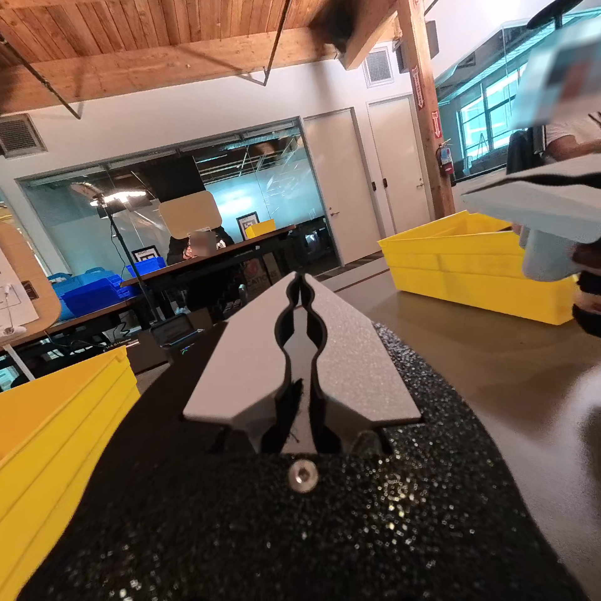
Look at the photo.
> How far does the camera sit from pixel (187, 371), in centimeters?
7.6 cm.
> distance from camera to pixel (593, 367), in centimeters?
19.9 cm.
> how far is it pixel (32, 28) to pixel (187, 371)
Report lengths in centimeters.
442.1 cm.
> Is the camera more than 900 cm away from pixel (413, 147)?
Nope.
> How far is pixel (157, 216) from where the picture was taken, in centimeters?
355.8 cm.
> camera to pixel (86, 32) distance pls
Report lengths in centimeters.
265.9 cm.
